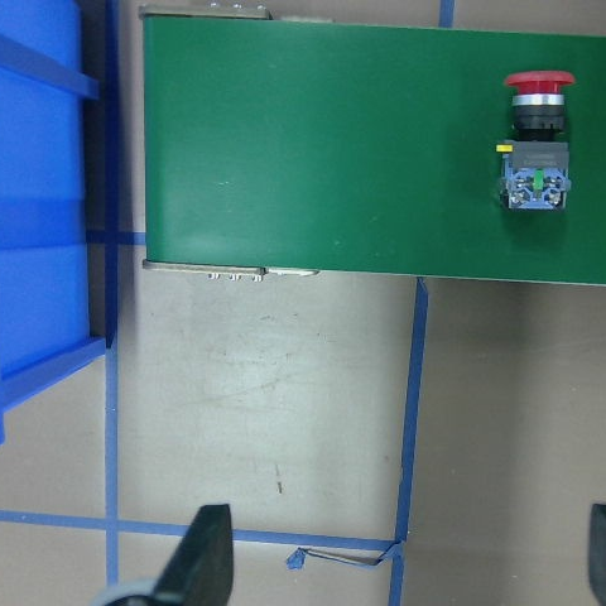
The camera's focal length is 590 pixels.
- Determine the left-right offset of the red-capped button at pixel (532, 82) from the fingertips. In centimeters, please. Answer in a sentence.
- Lining my fingers up with the red-capped button at pixel (532, 82) takes a sideways move of 8.1cm to the right.
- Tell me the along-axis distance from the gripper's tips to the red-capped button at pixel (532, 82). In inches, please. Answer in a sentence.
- The forward distance from the fingertips along the gripper's axis to the red-capped button at pixel (532, 82) is 8.1in.
